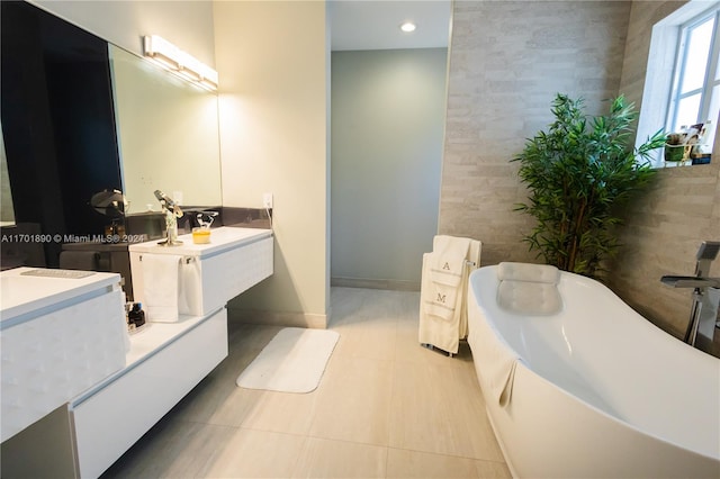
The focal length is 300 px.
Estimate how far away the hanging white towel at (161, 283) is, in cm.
166.2
